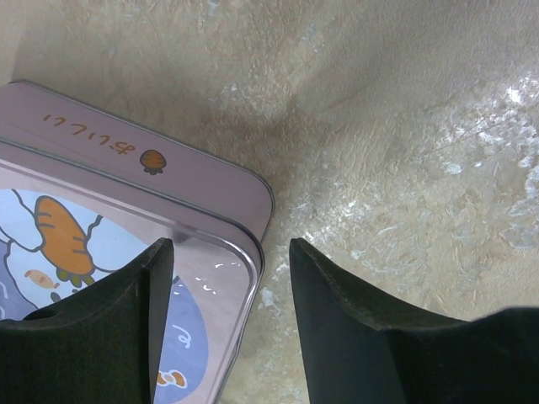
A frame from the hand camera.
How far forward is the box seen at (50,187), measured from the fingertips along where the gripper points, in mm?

Roughly 24 millimeters.

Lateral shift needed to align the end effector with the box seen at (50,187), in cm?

About 7.8 centimeters left.

